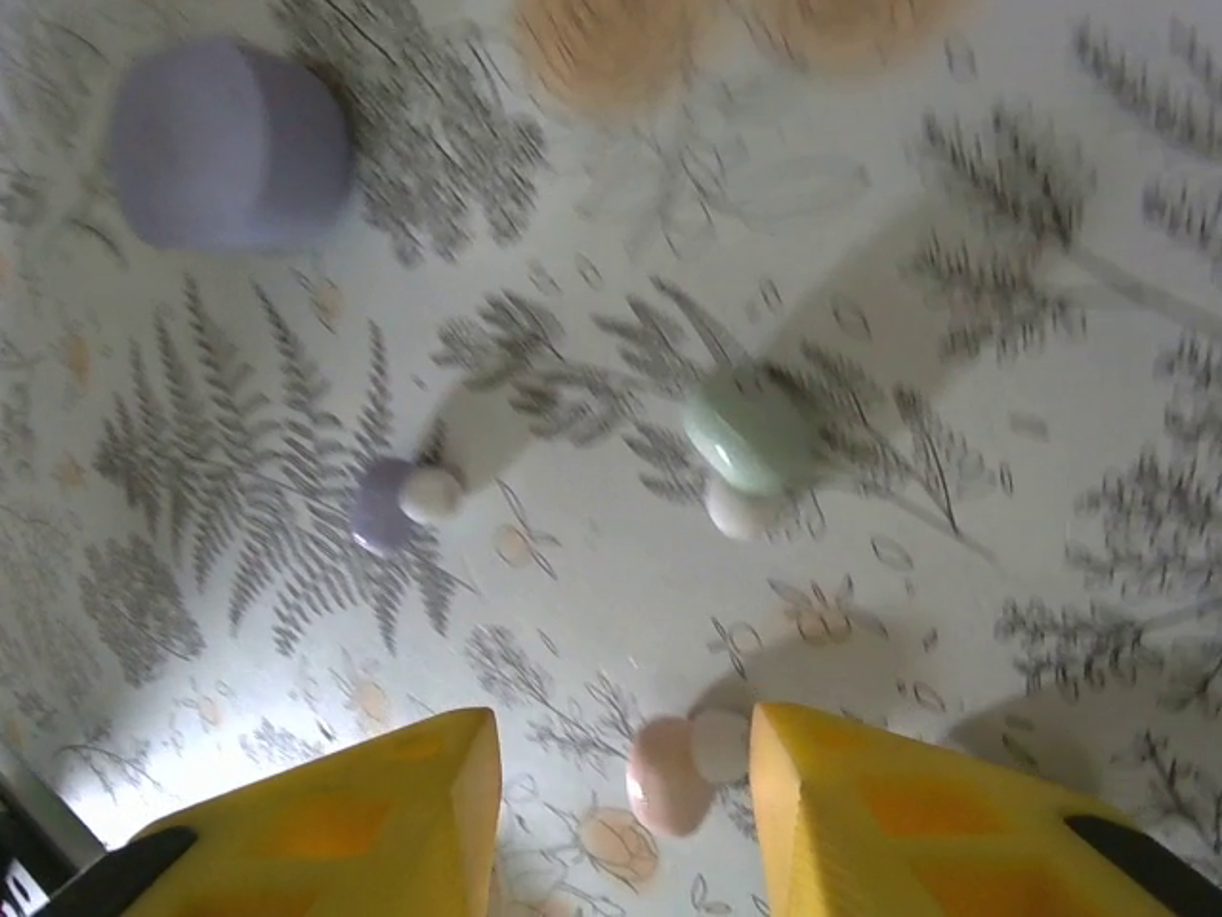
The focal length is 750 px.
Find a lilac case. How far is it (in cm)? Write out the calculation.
Location: (230, 144)
Edge pixels: (227, 251), (233, 41)
Apparent span = sqrt((233 - 227)^2 + (251 - 41)^2) = 210 px
Physical span ≈ 4.0 cm
Distance from the camera = focal length * physical span / apparent span = 750 * 4.0 / 210 = 14.3 cm
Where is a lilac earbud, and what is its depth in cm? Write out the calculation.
Location: (407, 503)
Edge pixels: (354, 506), (459, 506)
Apparent span = 459 - 354 = 105 px
Physical span ≈ 2.2 cm
Distance from the camera = focal length * physical span / apparent span = 750 * 2.2 / 105 = 15.7 cm
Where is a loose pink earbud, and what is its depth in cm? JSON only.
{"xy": [667, 770], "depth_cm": 13.1}
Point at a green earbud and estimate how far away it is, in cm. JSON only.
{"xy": [749, 438], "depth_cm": 11.2}
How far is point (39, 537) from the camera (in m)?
0.276
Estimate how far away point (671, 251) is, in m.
0.127
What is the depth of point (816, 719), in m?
0.085
